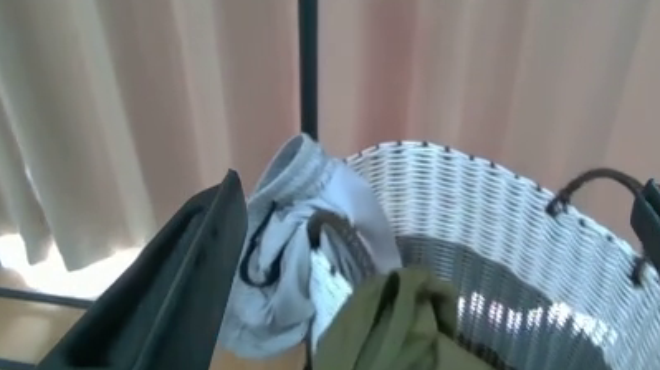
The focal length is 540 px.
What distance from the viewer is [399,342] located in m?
0.374

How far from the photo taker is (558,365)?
0.630 m

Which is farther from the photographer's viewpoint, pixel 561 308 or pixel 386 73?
pixel 386 73

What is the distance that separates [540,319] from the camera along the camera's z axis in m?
0.653

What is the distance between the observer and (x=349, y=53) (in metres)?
0.902

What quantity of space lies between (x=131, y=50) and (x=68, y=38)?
0.095m

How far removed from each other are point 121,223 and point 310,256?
2.471 ft

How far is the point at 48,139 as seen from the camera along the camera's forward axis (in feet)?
3.333

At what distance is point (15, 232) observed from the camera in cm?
112.9

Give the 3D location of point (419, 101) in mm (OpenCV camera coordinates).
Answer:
(154, -141, 917)

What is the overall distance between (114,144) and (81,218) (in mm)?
182

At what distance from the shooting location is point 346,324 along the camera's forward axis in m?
0.394

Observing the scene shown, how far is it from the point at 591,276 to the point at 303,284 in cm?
32.4

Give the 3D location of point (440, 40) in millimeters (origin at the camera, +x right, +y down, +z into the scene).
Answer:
(182, -234, 877)

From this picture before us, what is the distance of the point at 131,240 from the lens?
1.144m

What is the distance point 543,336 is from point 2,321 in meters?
0.917

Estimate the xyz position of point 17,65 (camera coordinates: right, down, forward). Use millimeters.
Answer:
(-489, -187, 940)

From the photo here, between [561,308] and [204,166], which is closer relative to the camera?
[561,308]

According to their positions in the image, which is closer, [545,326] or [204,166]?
[545,326]

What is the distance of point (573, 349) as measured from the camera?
1.972 feet

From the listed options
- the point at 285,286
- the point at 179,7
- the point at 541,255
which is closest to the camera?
the point at 285,286

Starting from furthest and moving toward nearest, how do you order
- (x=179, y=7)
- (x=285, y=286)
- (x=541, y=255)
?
(x=179, y=7)
(x=541, y=255)
(x=285, y=286)

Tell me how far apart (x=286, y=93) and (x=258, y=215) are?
46.5cm
